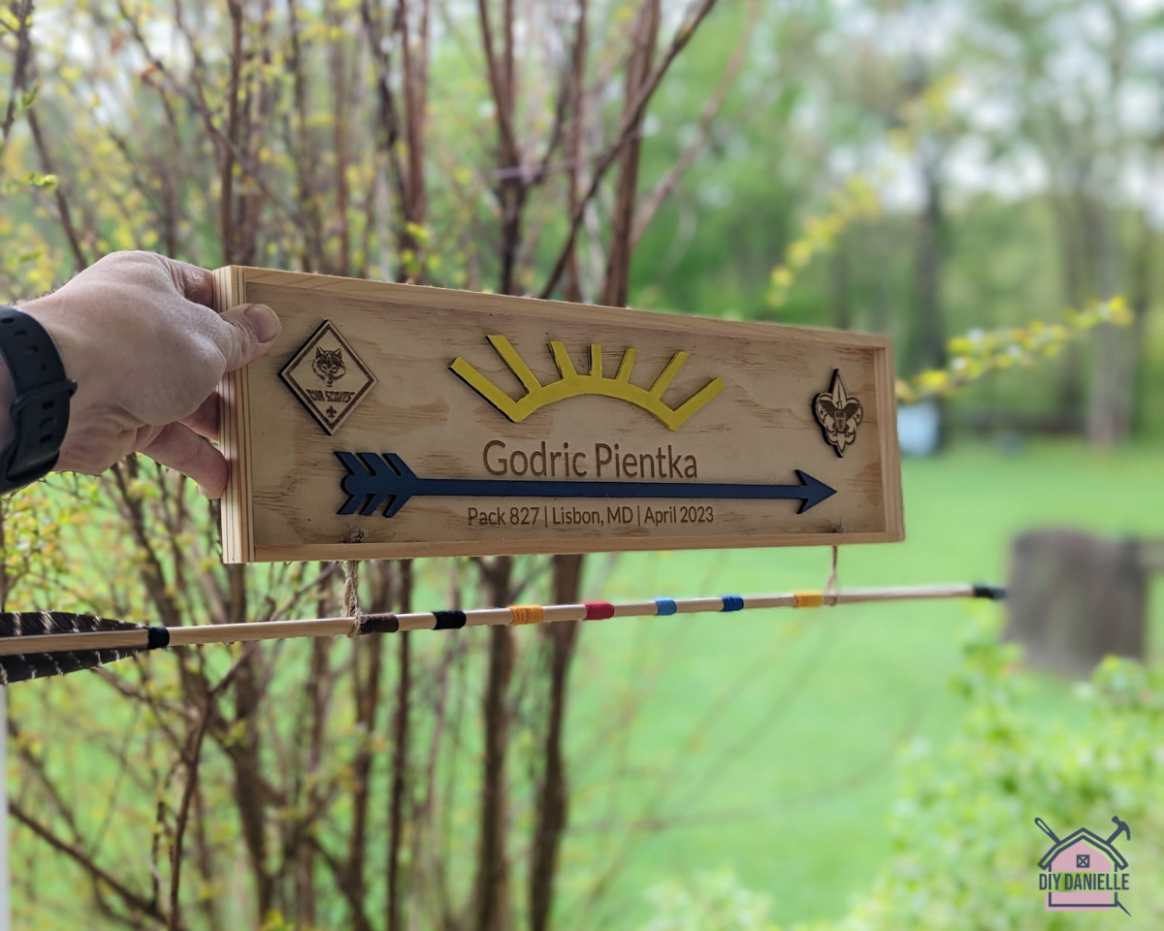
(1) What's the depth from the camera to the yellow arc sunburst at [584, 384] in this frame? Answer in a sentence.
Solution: From the lens, the yellow arc sunburst at [584, 384] is about 909 mm away.
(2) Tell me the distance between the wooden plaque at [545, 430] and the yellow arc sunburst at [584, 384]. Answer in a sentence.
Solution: From the wooden plaque at [545, 430] to the yellow arc sunburst at [584, 384] it is 37 mm.
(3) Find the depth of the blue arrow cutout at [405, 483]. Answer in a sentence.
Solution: Seen from the camera, the blue arrow cutout at [405, 483] lies at a depth of 847 mm.
